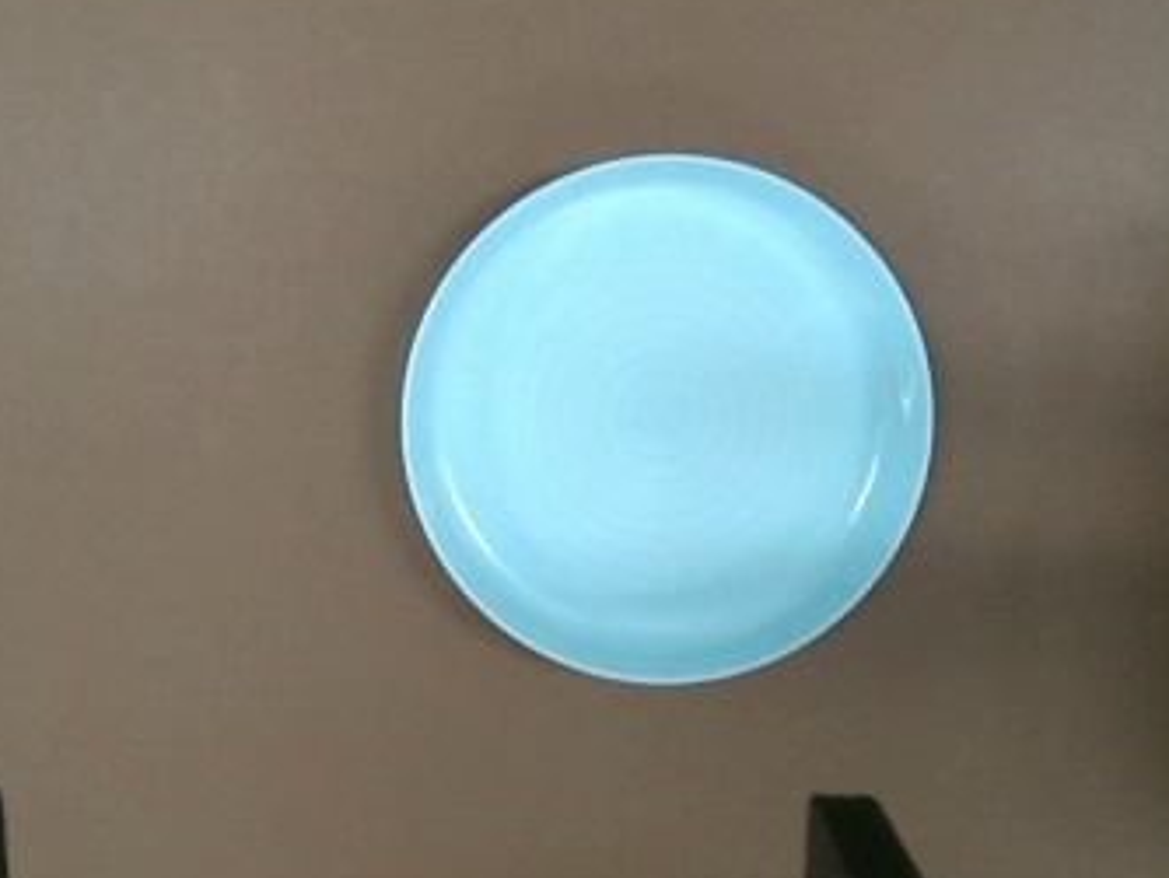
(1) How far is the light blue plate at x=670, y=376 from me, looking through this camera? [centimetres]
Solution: 48.8 centimetres
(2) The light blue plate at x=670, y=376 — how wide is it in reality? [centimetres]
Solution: 18.6 centimetres
